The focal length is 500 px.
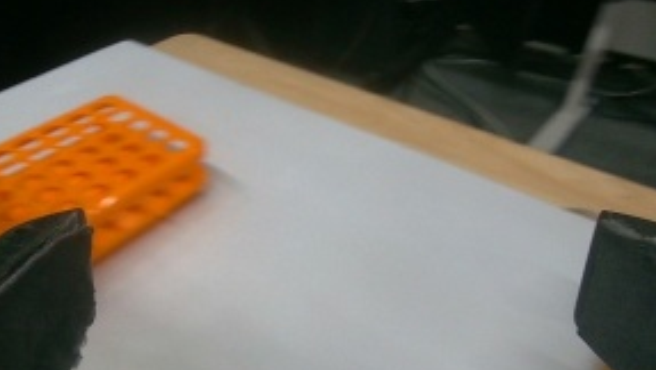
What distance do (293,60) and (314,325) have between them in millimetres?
1501

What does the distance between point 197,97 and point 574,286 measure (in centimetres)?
37.8

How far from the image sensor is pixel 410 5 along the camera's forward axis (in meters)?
1.724

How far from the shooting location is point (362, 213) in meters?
0.378

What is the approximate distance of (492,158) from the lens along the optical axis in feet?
1.552

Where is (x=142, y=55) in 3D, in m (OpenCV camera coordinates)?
(-0.223, -0.156, 0.584)

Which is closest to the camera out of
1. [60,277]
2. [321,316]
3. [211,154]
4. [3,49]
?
[60,277]

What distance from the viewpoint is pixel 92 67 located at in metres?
0.557

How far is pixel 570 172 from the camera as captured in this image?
46.2 cm

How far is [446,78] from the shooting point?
6.324 ft

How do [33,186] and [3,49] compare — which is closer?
[33,186]

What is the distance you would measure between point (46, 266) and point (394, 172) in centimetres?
36.5

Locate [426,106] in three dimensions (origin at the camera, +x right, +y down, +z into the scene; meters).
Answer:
(0.336, -0.273, 1.769)

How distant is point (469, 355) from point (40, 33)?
45.05 inches

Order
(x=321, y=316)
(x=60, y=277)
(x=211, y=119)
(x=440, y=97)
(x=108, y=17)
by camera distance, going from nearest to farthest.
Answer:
(x=60, y=277) < (x=321, y=316) < (x=211, y=119) < (x=108, y=17) < (x=440, y=97)

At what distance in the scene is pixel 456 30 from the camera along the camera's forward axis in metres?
2.168

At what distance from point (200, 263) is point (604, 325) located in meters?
0.284

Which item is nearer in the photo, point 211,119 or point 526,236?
point 526,236

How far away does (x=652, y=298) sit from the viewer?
75 millimetres

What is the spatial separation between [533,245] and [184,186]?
0.254 meters

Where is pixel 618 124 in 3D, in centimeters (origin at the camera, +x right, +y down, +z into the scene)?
(92.4, -19.3, 167.9)

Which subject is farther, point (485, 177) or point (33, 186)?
point (485, 177)

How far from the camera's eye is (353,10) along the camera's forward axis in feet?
5.096
